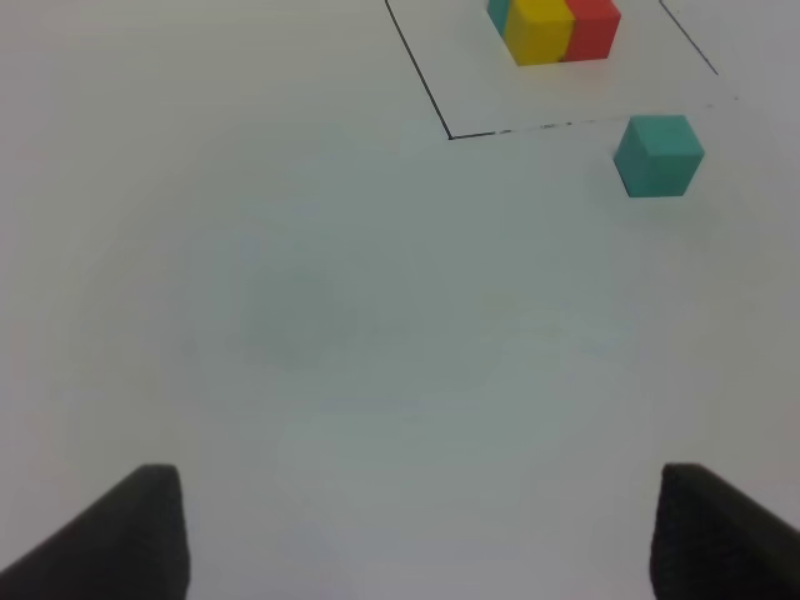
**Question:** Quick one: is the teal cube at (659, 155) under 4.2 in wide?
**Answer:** Yes

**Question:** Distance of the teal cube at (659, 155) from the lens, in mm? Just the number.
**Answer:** 482

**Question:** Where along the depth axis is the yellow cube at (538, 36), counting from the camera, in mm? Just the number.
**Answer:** 574

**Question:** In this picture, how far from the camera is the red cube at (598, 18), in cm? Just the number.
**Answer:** 57.2

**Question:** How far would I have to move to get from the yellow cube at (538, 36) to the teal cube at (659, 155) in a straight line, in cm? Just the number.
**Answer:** 15.3

